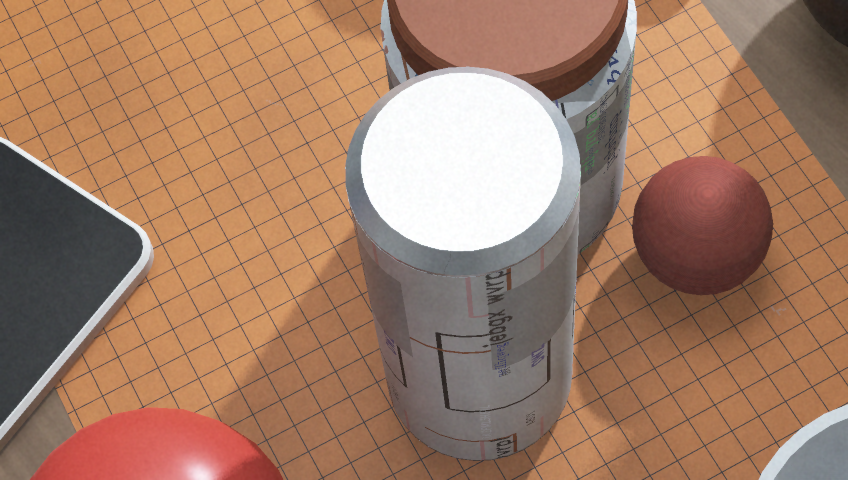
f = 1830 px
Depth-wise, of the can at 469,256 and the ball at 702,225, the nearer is the can.
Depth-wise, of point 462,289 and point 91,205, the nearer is point 462,289.
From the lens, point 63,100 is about 57.8 cm away.
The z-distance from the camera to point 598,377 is 52.7 cm.
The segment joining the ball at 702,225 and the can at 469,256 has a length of 12.5 cm.
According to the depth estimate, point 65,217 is 55.0 cm from the camera.
